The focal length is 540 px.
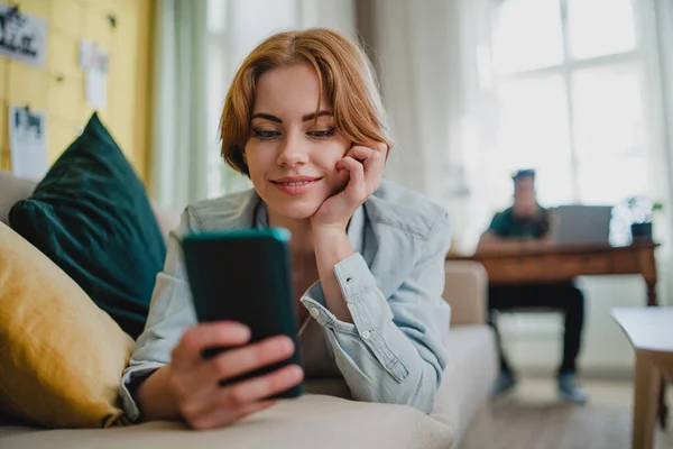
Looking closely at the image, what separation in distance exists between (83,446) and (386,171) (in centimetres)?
263

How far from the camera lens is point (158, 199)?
10.6ft

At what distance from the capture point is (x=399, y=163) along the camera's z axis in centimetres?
300

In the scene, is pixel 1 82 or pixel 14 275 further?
pixel 1 82

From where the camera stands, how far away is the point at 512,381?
7.95 ft

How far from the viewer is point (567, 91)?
2.95 m

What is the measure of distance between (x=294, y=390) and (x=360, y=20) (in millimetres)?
3158

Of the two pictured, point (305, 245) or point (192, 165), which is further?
point (192, 165)

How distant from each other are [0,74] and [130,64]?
0.86 metres

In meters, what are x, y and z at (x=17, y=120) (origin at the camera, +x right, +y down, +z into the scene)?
(-1.45, -0.47, 2.46)

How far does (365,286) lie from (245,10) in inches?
116

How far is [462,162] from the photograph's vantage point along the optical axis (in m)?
2.91

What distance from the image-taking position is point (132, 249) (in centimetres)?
90

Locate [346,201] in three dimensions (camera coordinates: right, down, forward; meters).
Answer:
(0.01, -0.03, 0.70)

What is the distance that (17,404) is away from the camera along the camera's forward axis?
598mm

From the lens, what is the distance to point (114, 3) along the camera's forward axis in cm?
300

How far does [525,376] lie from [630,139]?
134 centimetres

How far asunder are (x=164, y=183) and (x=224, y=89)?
66 cm

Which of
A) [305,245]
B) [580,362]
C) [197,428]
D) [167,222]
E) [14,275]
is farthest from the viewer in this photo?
[580,362]

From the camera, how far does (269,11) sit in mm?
3186

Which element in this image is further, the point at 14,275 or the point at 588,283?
the point at 588,283

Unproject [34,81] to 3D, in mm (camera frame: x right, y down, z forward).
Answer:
(-1416, -670, 2539)

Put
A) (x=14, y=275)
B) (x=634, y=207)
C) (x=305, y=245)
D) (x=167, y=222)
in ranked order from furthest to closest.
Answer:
1. (x=634, y=207)
2. (x=167, y=222)
3. (x=305, y=245)
4. (x=14, y=275)
